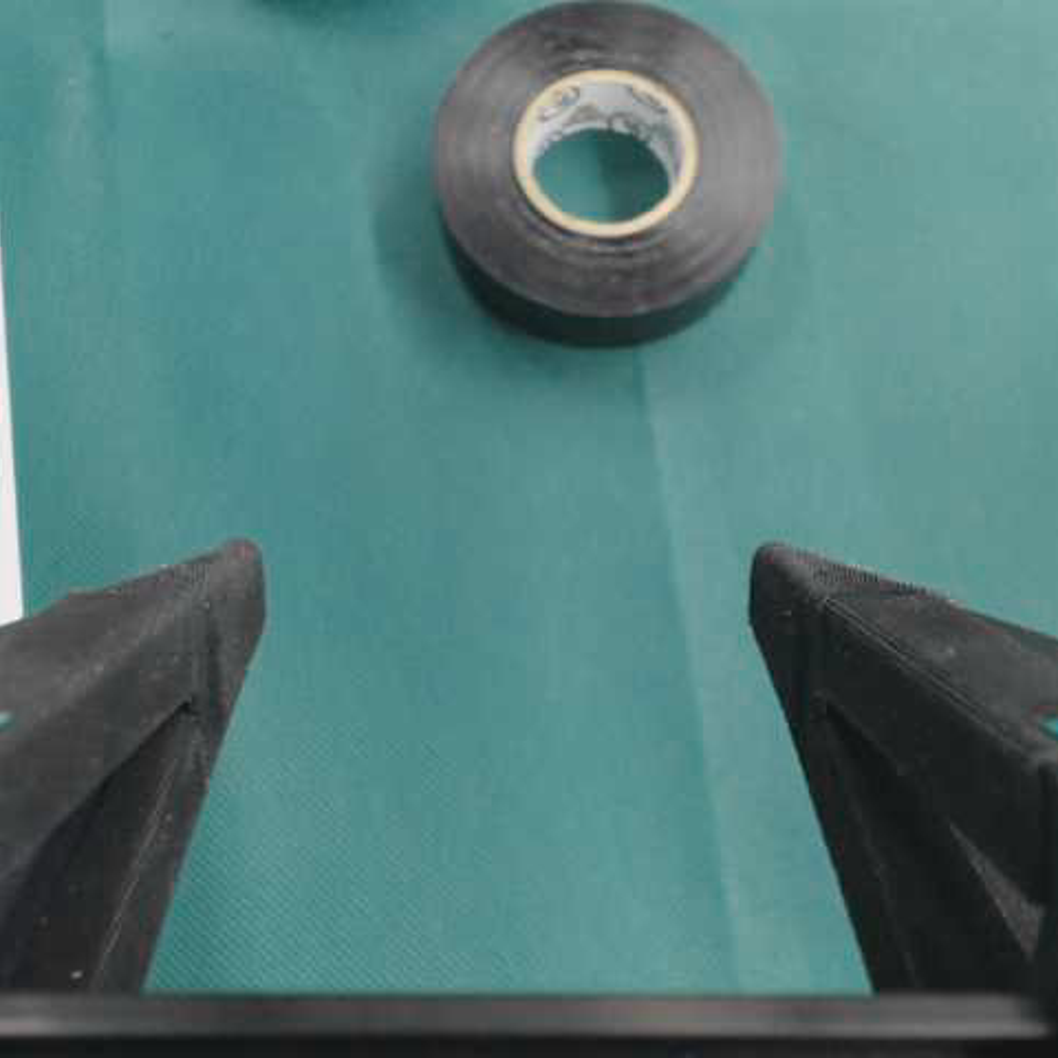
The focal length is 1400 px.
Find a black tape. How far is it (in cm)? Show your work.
Position in the image: (567, 285)
Edges: (437, 173), (779, 173)
Size in pixels = 779 - 437 = 342 px
True size ≈ 6.9 cm
Distance = focal length · true size / size in pixels = 1400 · 6.9 / 342 = 28.2 cm
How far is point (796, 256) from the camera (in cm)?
29.8
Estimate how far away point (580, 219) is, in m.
0.300
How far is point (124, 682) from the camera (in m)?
0.129
